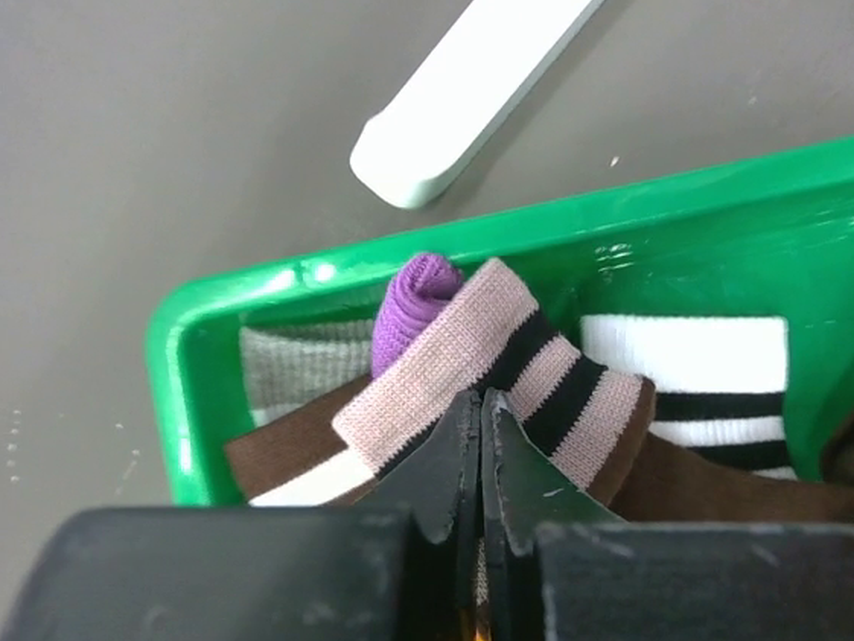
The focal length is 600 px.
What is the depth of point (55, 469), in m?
0.230
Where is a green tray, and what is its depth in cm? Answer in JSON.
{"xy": [830, 238], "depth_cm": 20.3}
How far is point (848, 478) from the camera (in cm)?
16.8
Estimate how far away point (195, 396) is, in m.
0.165
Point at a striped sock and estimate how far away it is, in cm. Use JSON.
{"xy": [719, 370], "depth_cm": 18.4}
